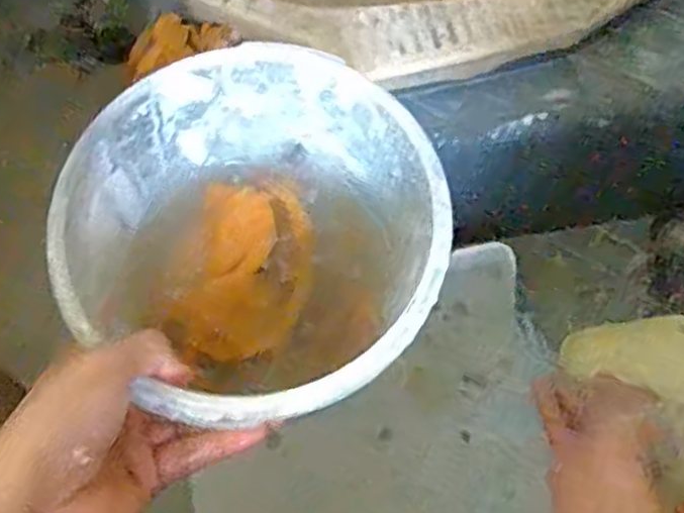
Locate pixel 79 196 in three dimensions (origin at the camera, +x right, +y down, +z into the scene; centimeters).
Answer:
(-14.8, -3.4, 38.7)

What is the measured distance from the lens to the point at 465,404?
0.704 metres

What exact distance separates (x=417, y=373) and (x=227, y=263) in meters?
0.307

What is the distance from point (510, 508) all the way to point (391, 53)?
17.31 inches

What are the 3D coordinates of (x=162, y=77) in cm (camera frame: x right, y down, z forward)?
(-10.5, -10.4, 40.3)

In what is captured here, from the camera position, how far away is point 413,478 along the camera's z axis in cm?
68.9

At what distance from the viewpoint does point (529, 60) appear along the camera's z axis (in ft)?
2.209

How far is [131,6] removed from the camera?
1.039 m

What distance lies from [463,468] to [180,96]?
456mm

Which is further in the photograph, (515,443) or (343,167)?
(515,443)

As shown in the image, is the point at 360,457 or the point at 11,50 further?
the point at 11,50

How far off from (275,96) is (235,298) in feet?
0.435

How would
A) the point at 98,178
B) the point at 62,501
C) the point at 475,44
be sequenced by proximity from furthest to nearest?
1. the point at 475,44
2. the point at 98,178
3. the point at 62,501

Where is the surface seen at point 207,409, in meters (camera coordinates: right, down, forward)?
(-0.064, 0.073, 0.332)

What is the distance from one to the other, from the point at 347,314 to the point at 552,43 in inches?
14.59

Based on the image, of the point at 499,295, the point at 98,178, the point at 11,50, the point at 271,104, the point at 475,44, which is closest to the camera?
the point at 98,178

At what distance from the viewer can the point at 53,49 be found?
39.46 inches

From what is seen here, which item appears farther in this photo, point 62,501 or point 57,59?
point 57,59

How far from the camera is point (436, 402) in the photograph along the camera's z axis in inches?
27.76

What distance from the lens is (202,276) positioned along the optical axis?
460mm

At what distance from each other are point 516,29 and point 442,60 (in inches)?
2.97

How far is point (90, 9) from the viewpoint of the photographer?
3.318 ft

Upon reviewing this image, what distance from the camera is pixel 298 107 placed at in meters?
0.444
